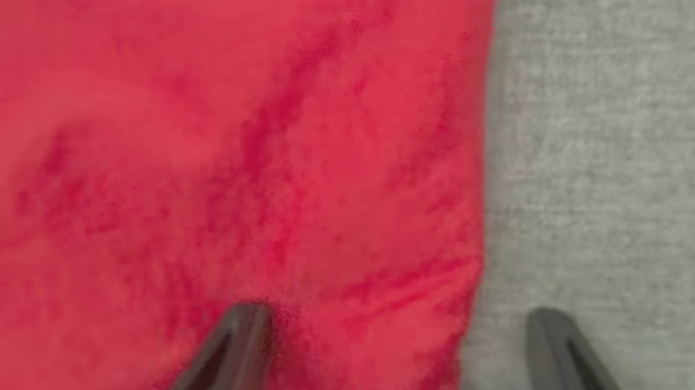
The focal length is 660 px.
Input: How much distance separates the camera from the spot at (585, 70), in meters?
Output: The camera sees the spot at (585, 70) at a depth of 0.11m.
Input: How much distance separates the camera from the spot at (666, 184), in meters?
Output: The camera sees the spot at (666, 184) at a depth of 0.09m.
Input: How much distance separates the camera from the spot at (482, 302), in meters?
Output: The camera sees the spot at (482, 302) at a depth of 0.10m.
Input: How much distance separates the camera from the spot at (506, 345), in meters?
Output: The camera sees the spot at (506, 345) at a depth of 0.09m.
